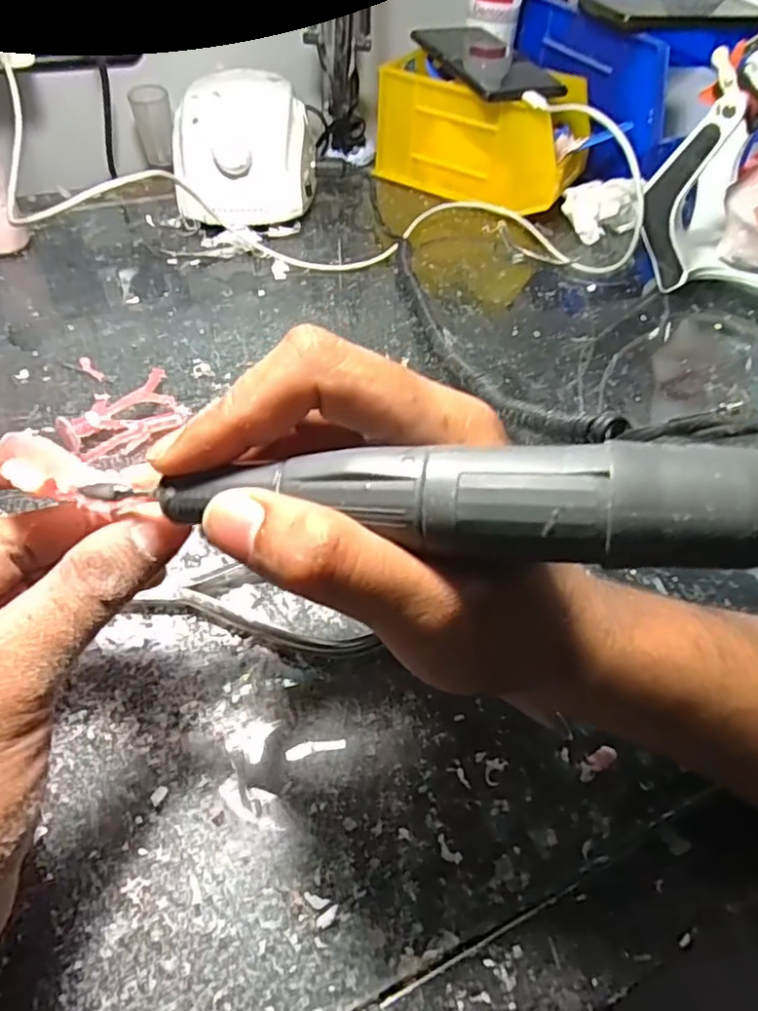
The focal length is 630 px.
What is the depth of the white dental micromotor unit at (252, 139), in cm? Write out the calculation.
Endpoints: (243, 69), (243, 226)
Physical size ≈ 12.6 cm
Size in pixels = 226 - 69 = 157 px
Depth = focal length · physical size / size in pixels = 630 · 12.6 / 157 = 50.6 cm
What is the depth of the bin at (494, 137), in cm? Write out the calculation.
Endpoints: (377, 99), (585, 166)
Physical size ≈ 19.4 cm
Size in pixels = √((585 - 377)² + (166 - 99)²) = 219 px
Depth = focal length · physical size / size in pixels = 630 · 19.4 / 219 = 55.8 cm
